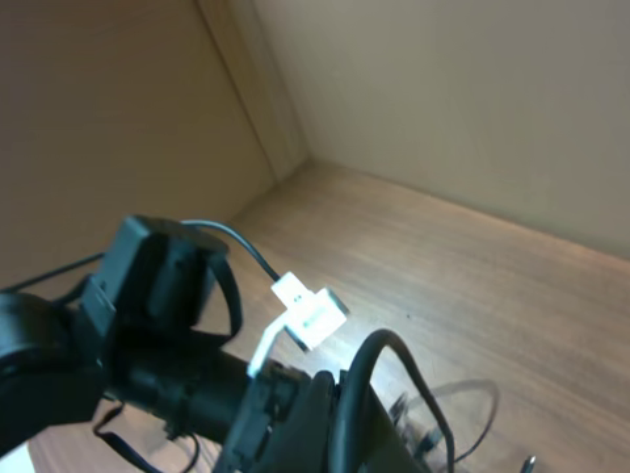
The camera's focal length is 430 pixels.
* **the surface at (145, 238) compared to the surface at (320, 91), nearer:** The surface at (145, 238)
* **the surface at (124, 130) compared to the surface at (356, 189), nearer:** The surface at (124, 130)
* **the surface at (378, 237) compared to the surface at (550, 371), nearer:** The surface at (550, 371)
* **depth to the surface at (209, 68):** 84 cm
